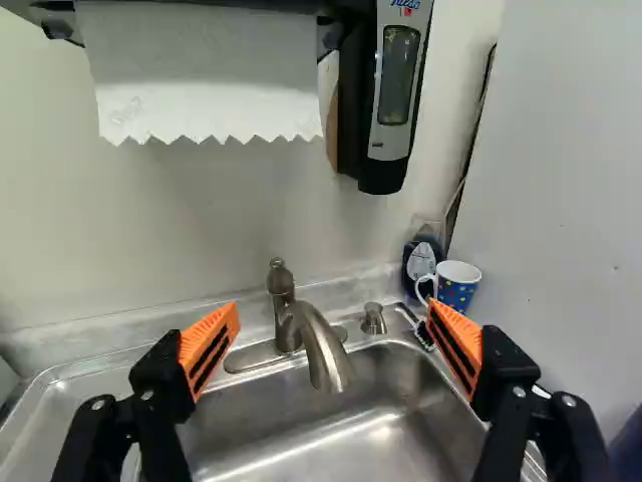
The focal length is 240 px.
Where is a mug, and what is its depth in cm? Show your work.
Position in the image: (455, 281)
Edges: (418, 279), (475, 290)
Apparent size = √((475 - 418)² + (290 - 279)²) = 58 px
Real size ≈ 12.4 cm
Depth = focal length · real size / apparent size = 240 · 12.4 / 58 = 51.3 cm
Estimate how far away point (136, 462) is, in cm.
31.7
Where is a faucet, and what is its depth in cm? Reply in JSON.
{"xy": [302, 325], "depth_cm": 30.5}
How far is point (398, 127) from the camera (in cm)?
38.9
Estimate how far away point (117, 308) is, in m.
0.47
